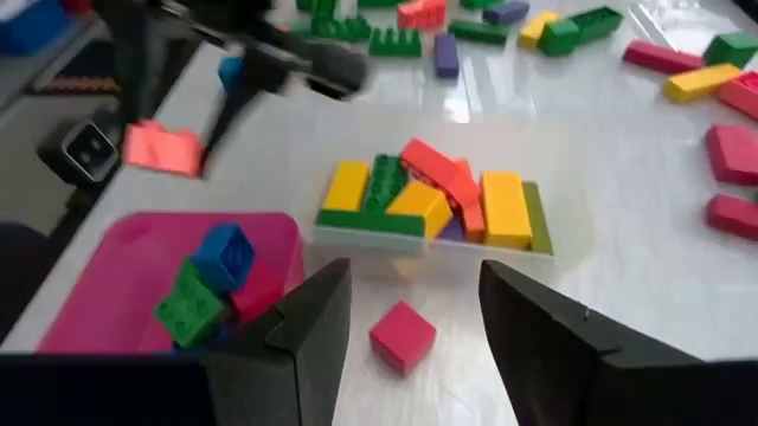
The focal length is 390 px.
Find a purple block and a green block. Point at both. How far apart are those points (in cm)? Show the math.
Purple block: at (445, 49), depth ≈ 45.6 cm
Green block: at (732, 47), depth ≈ 40.2 cm
Offset in the image plane ≈ 29.0 cm
Depth offset = 45.6 - 40.2 = 5.4 cm
Total distance = √(offset in the image plane² + depth offset²) = √(29.0² + 5.4²) = 29.5 cm
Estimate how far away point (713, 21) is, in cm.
48.9
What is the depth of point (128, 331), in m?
0.258
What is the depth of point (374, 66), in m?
0.469
